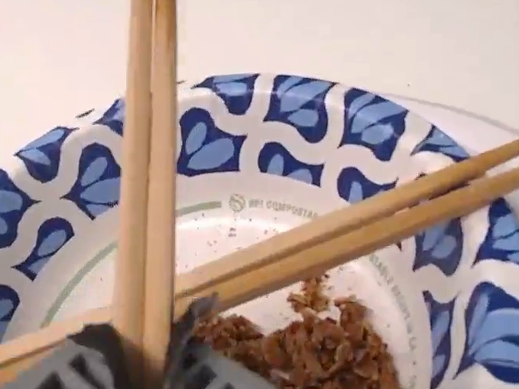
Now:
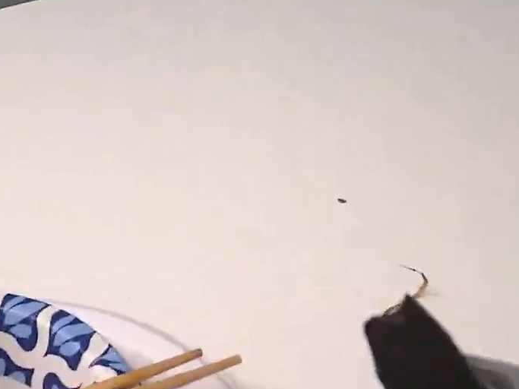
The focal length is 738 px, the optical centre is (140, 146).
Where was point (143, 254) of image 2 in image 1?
[414, 35]
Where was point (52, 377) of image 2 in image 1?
[351, 173]
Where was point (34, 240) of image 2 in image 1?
[274, 33]
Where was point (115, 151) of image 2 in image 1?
out of view
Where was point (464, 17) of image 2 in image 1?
out of view
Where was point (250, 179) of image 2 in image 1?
out of view
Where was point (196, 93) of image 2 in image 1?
out of view
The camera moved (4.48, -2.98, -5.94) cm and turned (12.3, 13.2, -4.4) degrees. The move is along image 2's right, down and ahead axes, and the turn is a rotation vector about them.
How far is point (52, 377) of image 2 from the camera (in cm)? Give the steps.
Same point in image 1: (351, 173)
Lens distortion: small
With the camera's turn undone = (351, 173) rotated by (-12.3, -13.2, 4.4) degrees = (170, 342)
Disparity in x = 170 − 52 = 118 px
Pixels from centre = 170 − 140 = 30 px
Depth = (focal length × move right − pixels from centre × move ahead) ÷ disparity = (738 × 4.48 − 30 × (-5.94)) ÷ 118 = (3306.24 − (-178.2)) ÷ 118 = 3484.44 ÷ 118 = 29.5 cm
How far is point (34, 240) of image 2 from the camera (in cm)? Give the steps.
Same point in image 1: (274, 33)
Lens distortion: small
With the camera's turn undone = (274, 33) rotated by (-12.3, -13.2, 4.4) degrees = (104, 197)
Disparity in x = 104 − 34 = 70 px
Pixels from centre = 104 − 140 = -36 px
Depth = (focal length × move right − pixels from centre × move ahead) ÷ disparity = (738 × 4.48 − (-36) × (-5.94)) ÷ 70 = (3306.24 − 213.84) ÷ 70 = 3092.4 ÷ 70 = 44.2 cm
